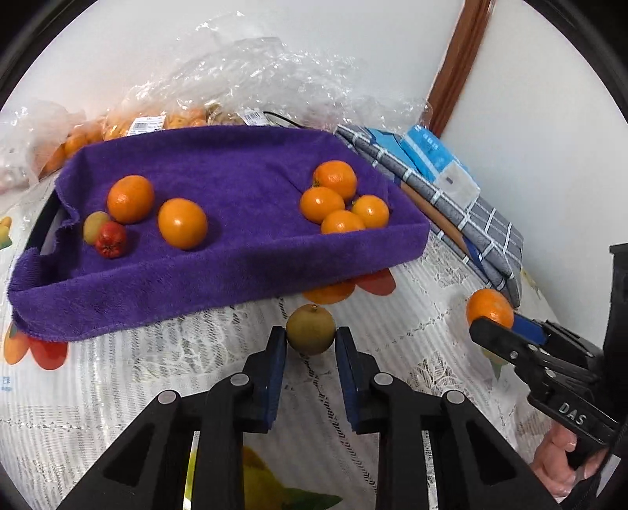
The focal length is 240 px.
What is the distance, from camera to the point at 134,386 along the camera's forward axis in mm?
90

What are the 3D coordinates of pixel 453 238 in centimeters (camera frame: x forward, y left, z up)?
(24.2, -16.5, 3.9)

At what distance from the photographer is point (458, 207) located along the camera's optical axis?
9.14 inches

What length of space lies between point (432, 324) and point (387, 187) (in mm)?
142

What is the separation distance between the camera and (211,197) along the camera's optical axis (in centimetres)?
19.1

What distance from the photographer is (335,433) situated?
0.106m

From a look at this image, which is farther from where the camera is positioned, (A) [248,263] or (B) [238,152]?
(B) [238,152]

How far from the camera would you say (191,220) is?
13.6 cm

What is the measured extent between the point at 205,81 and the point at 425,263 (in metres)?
0.409

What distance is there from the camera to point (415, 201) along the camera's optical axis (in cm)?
26.1

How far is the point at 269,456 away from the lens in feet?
0.298

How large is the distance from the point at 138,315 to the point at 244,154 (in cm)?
22.1

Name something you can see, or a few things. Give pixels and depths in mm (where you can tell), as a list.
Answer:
- small greenish fruit (94, 226)
- purple towel-lined tray (220, 275): 117 mm
- small round yellow-green fruit (310, 328): 114 mm
- small red fruit (111, 244): 117 mm

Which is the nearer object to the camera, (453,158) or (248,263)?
(248,263)

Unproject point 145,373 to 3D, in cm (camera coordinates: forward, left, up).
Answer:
(9.7, 8.7, -5.4)

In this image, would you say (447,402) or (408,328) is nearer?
(447,402)

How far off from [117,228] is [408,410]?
185 mm

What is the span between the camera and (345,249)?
15.4 centimetres
